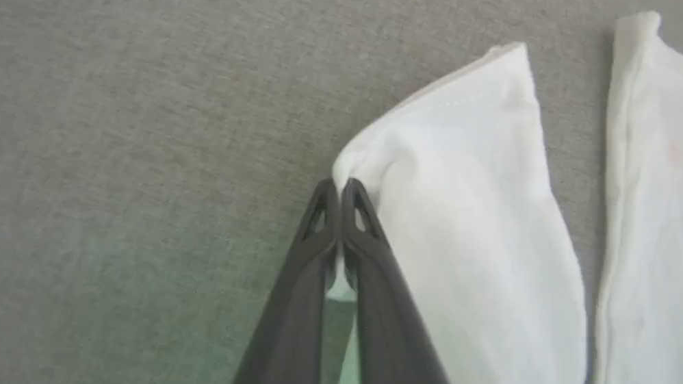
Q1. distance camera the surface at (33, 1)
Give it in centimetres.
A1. Roughly 12 centimetres from the viewpoint.

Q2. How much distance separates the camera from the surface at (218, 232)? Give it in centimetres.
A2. 12 centimetres or so.

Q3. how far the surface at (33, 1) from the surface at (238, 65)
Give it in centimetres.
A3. The distance is about 9 centimetres.

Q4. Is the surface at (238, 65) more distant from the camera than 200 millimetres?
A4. No

